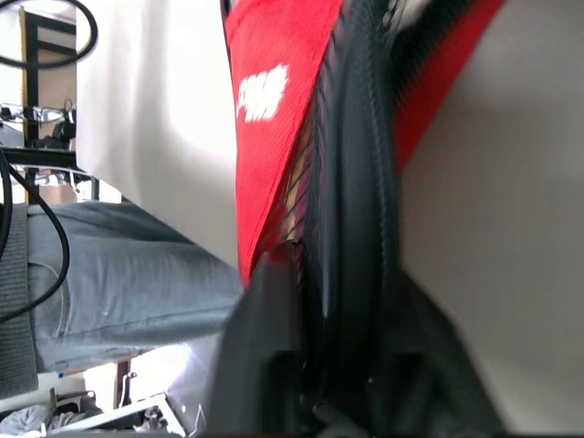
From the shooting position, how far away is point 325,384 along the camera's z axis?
66 mm

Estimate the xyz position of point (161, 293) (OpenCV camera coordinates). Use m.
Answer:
(-0.188, 0.109, 0.528)

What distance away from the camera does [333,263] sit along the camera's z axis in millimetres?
65

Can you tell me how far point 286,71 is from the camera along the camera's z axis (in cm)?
11.8

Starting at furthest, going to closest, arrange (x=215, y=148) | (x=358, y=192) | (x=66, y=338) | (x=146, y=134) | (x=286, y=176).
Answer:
(x=66, y=338), (x=146, y=134), (x=215, y=148), (x=286, y=176), (x=358, y=192)

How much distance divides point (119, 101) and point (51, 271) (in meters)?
0.260

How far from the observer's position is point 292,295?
0.204 feet

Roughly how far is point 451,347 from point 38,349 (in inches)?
21.82

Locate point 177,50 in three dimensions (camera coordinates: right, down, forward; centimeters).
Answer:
(-8.1, -12.4, 26.1)

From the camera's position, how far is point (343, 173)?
67 millimetres

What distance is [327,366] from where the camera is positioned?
0.214 feet

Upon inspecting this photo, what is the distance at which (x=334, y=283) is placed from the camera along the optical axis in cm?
6.4

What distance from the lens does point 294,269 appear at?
69 millimetres

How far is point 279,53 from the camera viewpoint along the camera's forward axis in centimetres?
12.3

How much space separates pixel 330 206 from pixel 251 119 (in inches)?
3.01

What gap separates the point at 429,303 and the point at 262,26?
0.118 metres

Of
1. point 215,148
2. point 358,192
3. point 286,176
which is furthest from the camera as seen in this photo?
point 215,148

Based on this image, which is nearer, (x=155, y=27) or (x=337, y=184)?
(x=337, y=184)

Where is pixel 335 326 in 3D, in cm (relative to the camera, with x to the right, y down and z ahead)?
(0.8, 1.9, 6.4)

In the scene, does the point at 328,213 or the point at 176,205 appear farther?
the point at 176,205

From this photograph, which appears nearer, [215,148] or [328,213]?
[328,213]
